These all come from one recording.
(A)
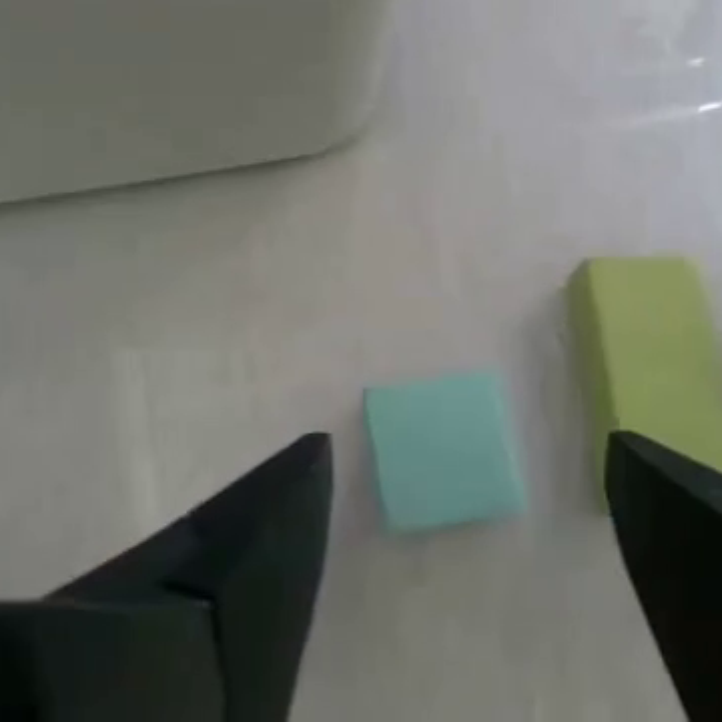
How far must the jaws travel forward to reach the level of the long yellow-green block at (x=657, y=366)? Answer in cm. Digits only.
4.7
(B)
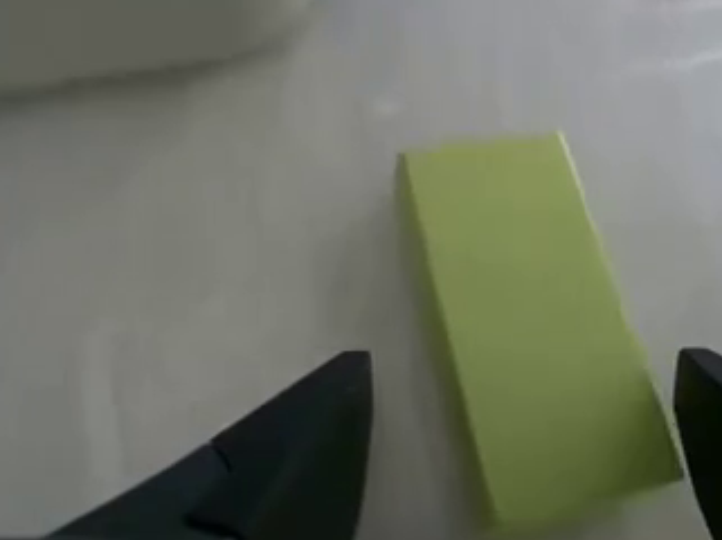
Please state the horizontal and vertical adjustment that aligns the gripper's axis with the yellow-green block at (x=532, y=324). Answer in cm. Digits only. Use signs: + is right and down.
[-0.1, -0.8]
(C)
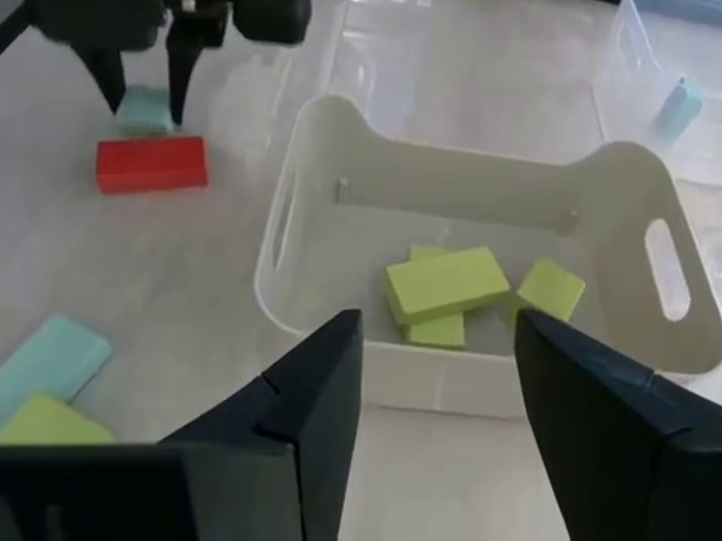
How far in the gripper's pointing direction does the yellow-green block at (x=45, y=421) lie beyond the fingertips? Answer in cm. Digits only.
7.0
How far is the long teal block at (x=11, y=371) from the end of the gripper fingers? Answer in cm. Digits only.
21.6
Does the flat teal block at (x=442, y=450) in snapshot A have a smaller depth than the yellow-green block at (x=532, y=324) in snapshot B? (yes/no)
No
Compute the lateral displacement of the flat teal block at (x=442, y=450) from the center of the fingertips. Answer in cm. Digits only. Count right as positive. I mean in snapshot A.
-0.6
